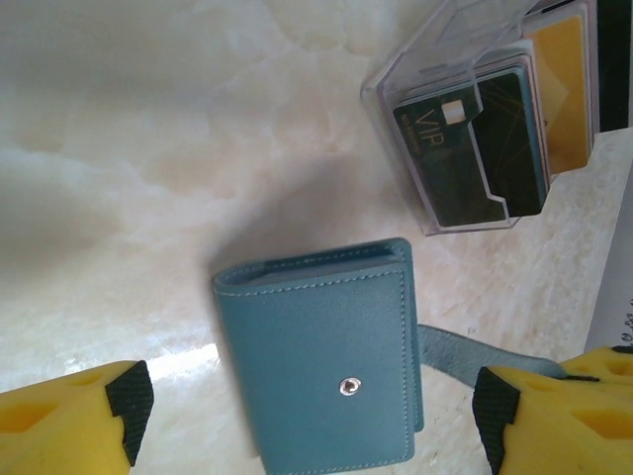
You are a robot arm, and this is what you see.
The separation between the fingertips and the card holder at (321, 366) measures 6.1 cm.
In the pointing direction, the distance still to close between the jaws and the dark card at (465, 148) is 11.9 cm.
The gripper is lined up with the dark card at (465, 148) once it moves 7.3 cm to the right and 3.0 cm up.
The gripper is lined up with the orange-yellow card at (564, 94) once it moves 12.1 cm to the right and 5.4 cm up.
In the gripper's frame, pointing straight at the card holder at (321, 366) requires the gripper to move down.
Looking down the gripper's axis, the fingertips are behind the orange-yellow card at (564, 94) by 13.0 cm.
